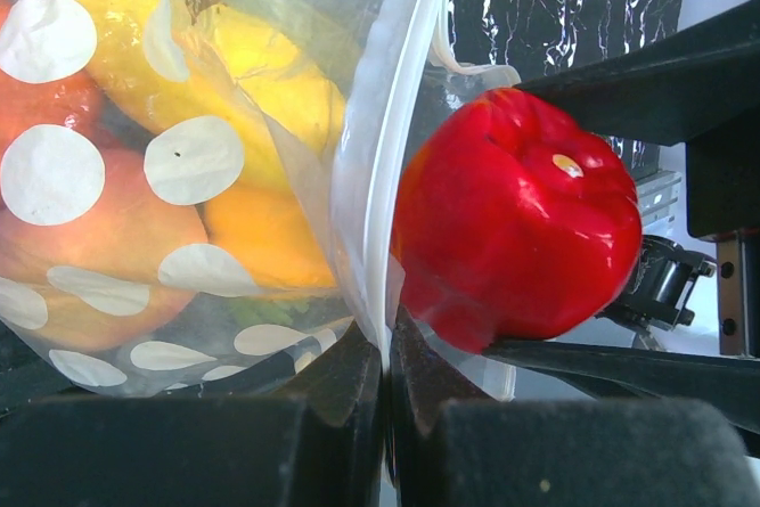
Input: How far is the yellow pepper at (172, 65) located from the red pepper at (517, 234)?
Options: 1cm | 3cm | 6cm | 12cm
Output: 12cm
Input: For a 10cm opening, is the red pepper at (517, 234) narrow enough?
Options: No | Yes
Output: Yes
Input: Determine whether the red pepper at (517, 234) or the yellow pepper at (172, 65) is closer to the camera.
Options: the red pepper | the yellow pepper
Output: the red pepper
